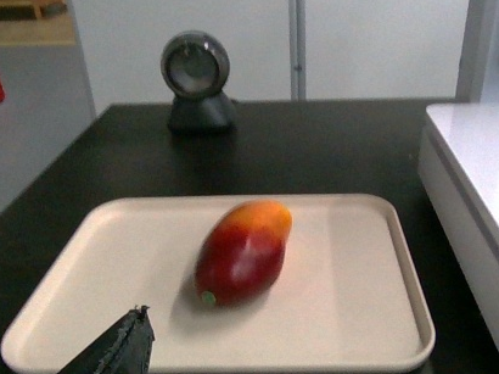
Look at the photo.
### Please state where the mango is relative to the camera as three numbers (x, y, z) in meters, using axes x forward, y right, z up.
(0.356, -0.045, -0.044)

